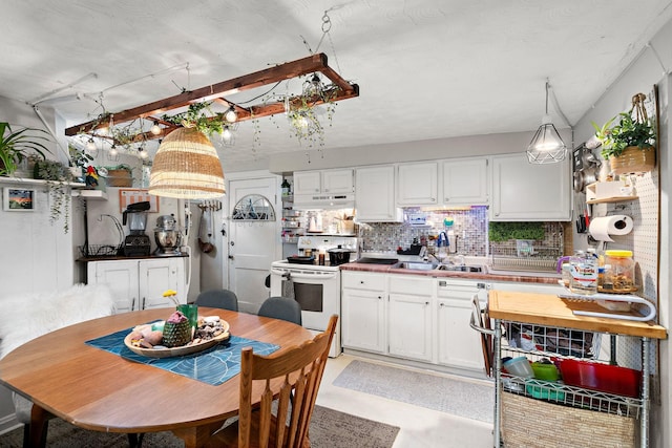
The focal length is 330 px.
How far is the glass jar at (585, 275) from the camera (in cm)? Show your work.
Edges: (583, 250), (583, 294)
Real size ≈ 21.9 cm
Apparent size = 294 − 250 = 44 px
Distance from the camera = focal length × real size ÷ apparent size = 330 × 21.9 ÷ 44 = 164.2 cm
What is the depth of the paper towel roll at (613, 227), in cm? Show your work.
Edges: (588, 231), (633, 226)
Real size ≈ 25.6 cm
Apparent size = √((633 − 588)² + (231 − 226)²) = 45 px
Distance from the camera = focal length × real size ÷ apparent size = 330 × 25.6 ÷ 45 = 187.7 cm
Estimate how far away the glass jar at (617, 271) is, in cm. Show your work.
Edges: (620, 249), (620, 293)
Real size ≈ 22.6 cm
Apparent size = 293 − 249 = 44 px
Distance from the camera = focal length × real size ÷ apparent size = 330 × 22.6 ÷ 44 = 169.5 cm
